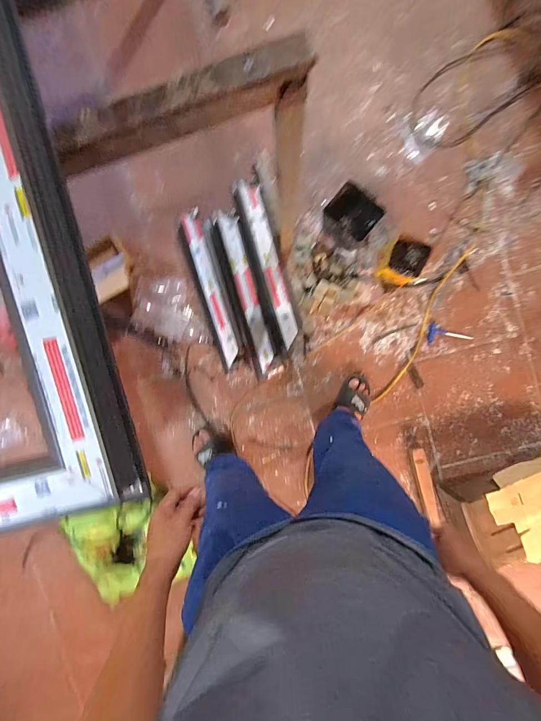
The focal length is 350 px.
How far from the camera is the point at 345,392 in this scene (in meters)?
1.220

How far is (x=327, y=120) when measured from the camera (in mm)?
1213

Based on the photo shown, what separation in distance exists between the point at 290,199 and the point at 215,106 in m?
0.844

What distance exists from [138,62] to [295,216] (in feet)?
2.878

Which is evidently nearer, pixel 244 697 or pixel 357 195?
pixel 244 697

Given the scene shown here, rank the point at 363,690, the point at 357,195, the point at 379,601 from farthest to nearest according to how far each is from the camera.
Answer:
the point at 357,195
the point at 379,601
the point at 363,690

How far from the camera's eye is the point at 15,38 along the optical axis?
16.88 inches

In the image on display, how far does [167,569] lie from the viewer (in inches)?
18.94

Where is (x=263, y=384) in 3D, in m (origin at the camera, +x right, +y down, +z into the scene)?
(-0.025, 0.088, 1.275)

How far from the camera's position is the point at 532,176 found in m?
1.164

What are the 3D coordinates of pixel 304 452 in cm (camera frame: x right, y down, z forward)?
(12.2, 33.3, 126.3)

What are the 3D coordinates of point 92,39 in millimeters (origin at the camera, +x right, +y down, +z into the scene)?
(-655, -1180, 1284)

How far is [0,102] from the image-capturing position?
392 millimetres

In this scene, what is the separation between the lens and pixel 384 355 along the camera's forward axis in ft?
4.106

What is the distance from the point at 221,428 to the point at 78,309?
89.4 centimetres

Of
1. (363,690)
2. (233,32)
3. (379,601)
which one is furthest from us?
(233,32)

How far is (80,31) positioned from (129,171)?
54.1cm

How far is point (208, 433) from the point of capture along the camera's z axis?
1.258 m

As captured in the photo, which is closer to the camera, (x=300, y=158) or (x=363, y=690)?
(x=363, y=690)

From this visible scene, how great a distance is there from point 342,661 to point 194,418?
1.104 m

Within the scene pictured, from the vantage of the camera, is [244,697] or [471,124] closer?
[244,697]

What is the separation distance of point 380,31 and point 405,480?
158.2 centimetres

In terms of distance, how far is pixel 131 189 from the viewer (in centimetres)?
126.9
